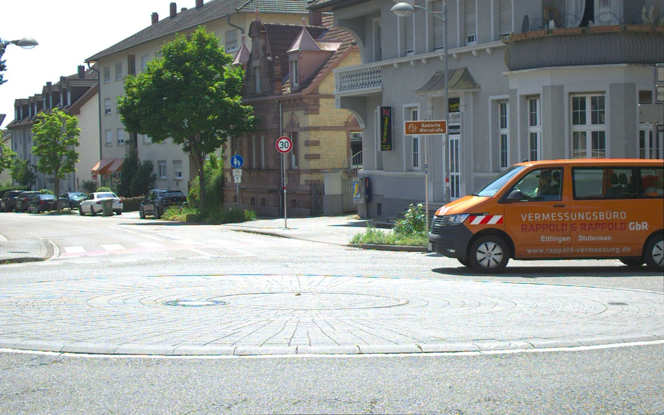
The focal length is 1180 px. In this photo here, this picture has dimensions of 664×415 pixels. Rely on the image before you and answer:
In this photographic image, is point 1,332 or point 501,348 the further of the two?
point 1,332

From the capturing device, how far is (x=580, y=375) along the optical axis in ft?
28.5

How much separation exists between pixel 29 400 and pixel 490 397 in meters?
3.02

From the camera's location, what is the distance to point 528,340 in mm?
10230

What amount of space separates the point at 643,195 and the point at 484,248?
2.93m

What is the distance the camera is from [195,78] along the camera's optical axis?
55152mm

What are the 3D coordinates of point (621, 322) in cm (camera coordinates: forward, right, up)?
(1208, 298, -121)

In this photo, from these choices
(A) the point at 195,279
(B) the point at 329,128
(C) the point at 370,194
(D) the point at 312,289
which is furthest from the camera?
(B) the point at 329,128

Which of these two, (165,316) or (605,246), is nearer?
(165,316)

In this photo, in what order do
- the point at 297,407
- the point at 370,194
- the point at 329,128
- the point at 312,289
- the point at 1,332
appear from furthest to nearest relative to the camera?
the point at 329,128
the point at 370,194
the point at 312,289
the point at 1,332
the point at 297,407

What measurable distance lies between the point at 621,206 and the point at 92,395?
45.5ft

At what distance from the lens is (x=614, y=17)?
34194 mm

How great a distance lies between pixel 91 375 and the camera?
28.0ft

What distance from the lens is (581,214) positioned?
65.5 feet

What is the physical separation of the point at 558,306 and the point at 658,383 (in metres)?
5.81

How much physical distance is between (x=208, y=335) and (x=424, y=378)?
111 inches

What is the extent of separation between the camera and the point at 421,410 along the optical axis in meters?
7.44

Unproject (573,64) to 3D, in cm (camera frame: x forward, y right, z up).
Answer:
(3230, 665, 377)

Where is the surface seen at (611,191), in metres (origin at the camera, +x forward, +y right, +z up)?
(19.98, 4.76, 0.19)

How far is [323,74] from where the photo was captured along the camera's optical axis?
5399 centimetres

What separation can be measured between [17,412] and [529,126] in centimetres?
2784

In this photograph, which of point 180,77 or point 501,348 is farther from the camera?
point 180,77

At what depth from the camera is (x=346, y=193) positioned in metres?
50.1
